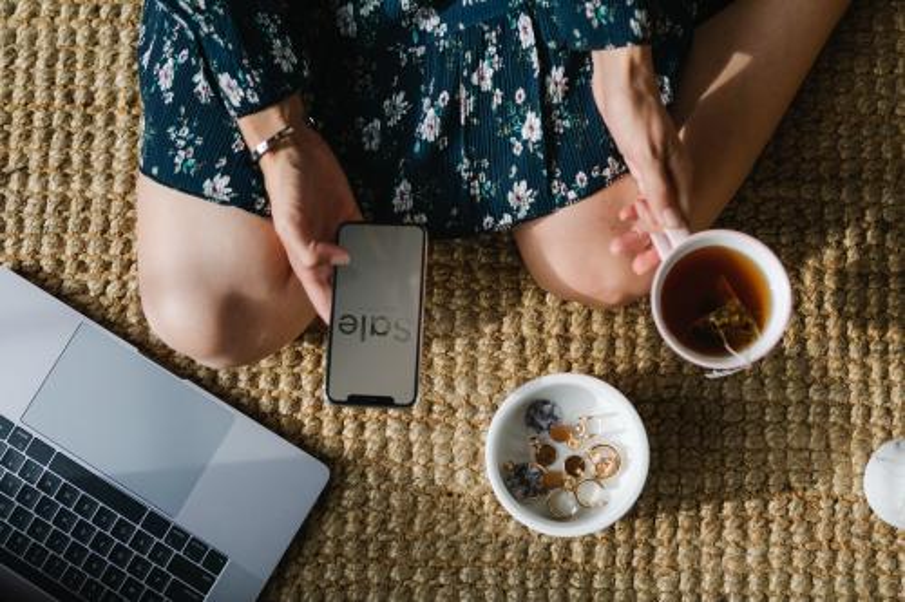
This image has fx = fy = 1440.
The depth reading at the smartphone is 113.6 centimetres.
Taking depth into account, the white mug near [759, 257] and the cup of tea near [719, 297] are 4.2 centimetres apart.
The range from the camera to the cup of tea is 107.8 centimetres.
